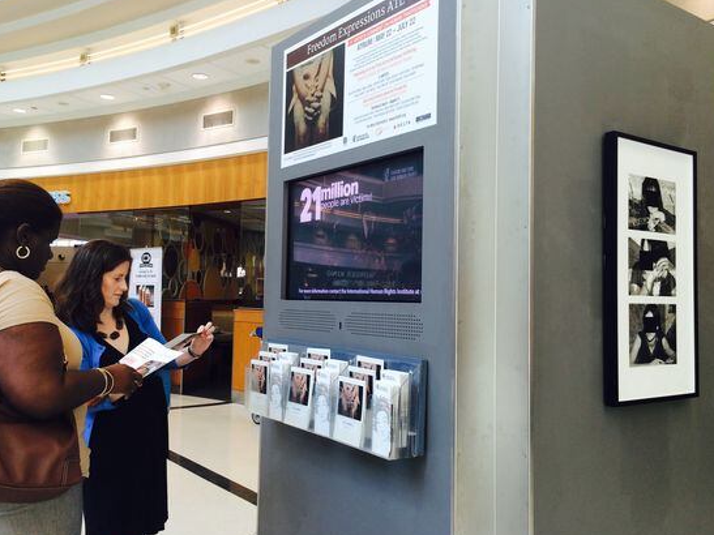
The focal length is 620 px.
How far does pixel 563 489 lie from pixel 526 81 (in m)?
0.95

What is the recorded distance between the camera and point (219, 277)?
8407 mm

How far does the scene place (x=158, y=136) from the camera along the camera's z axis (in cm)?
846

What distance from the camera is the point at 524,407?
55.4 inches

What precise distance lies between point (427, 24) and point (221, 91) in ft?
22.1

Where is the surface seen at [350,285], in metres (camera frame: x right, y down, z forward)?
(-0.02, 0.05, 1.79)

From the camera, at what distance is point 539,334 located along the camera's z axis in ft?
4.61

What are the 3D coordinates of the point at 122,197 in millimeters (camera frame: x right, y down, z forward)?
(-3371, -1002, 8774)

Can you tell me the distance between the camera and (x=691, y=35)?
175cm

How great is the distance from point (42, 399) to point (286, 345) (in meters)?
0.77

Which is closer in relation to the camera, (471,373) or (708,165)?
(471,373)

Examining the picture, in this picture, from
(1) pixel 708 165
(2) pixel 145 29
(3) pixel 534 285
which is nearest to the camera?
(3) pixel 534 285

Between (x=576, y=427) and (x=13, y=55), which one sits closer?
(x=576, y=427)

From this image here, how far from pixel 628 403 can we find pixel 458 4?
106 centimetres

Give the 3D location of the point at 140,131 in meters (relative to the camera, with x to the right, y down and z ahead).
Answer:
(-3.05, -1.92, 8.60)

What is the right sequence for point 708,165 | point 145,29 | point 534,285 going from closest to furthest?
point 534,285 < point 708,165 < point 145,29

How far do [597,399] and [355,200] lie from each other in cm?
83

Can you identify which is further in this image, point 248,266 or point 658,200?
point 248,266

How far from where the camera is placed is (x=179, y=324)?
311 inches

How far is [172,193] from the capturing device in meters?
8.32

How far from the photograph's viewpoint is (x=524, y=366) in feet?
4.61

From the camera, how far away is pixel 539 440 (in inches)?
55.3

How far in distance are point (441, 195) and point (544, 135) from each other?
272mm
